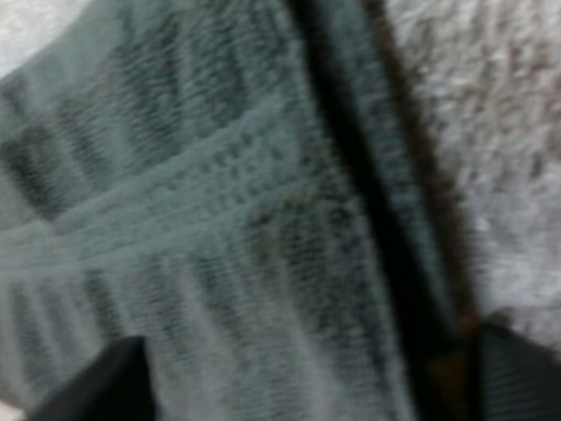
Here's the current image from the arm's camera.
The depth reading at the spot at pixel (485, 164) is 4.1 inches.
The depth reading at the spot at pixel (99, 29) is 6.2 inches.
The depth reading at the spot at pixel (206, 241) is 5.8 inches.
